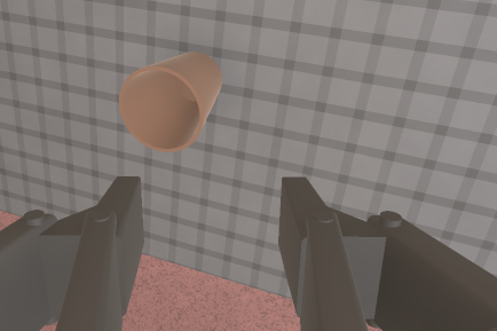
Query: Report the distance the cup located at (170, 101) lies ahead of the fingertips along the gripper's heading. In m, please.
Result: 0.293 meters or so.
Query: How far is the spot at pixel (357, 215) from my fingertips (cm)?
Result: About 34.0 centimeters.
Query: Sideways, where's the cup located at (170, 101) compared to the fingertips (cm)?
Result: My estimate is 3.7 centimeters to the left.
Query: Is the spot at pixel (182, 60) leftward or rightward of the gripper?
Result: Hmm, left.
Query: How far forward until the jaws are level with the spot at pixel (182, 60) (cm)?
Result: Close to 25.9 centimeters.
